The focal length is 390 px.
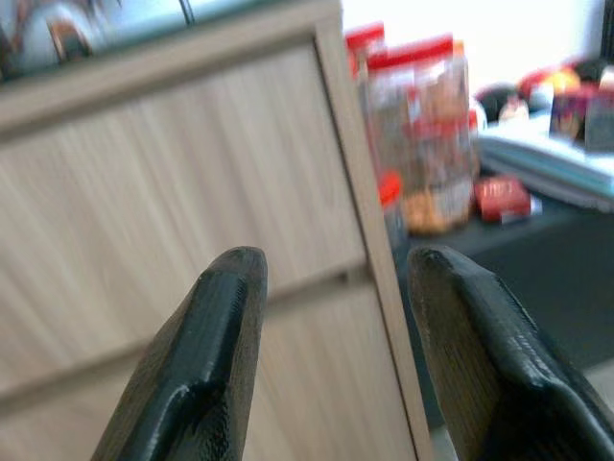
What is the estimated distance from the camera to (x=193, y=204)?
9.26 inches

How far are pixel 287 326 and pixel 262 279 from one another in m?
0.199

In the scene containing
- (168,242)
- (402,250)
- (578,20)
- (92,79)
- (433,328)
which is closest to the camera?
(433,328)

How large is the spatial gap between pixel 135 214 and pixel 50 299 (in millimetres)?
77

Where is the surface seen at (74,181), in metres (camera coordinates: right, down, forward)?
(-0.129, -0.026, 0.216)

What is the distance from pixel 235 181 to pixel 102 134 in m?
0.075

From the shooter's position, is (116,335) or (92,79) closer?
(92,79)

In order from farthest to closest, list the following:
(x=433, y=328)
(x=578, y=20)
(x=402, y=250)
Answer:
1. (x=578, y=20)
2. (x=402, y=250)
3. (x=433, y=328)

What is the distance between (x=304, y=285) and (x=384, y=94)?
340 mm

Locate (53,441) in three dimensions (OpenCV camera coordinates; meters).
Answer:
(-0.182, 0.152, 0.280)

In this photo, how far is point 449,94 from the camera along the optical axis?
0.525 meters

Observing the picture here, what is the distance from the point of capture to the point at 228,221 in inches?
9.62

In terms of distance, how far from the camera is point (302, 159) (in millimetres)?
240

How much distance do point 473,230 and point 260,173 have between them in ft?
1.285

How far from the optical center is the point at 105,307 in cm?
24.9

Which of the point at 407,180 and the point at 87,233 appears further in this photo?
the point at 407,180

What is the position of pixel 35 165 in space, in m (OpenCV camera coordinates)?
(-0.145, -0.033, 0.209)

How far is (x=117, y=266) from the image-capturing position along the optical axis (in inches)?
9.46

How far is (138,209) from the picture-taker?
9.04 inches

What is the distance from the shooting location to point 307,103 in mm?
228

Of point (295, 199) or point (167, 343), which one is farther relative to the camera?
point (295, 199)

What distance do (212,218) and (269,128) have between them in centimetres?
6.5

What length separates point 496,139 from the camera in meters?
0.657
